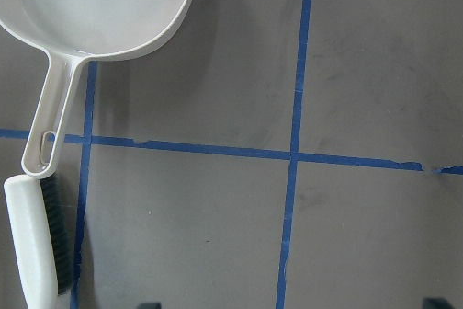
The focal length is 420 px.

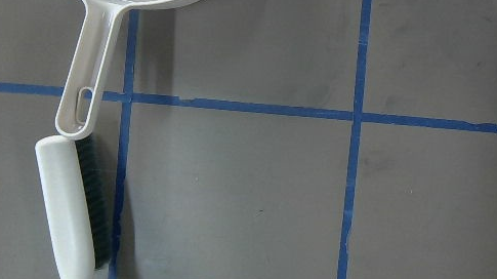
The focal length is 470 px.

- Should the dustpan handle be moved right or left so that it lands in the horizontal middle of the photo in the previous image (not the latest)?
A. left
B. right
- B.
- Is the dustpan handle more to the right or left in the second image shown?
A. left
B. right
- A.
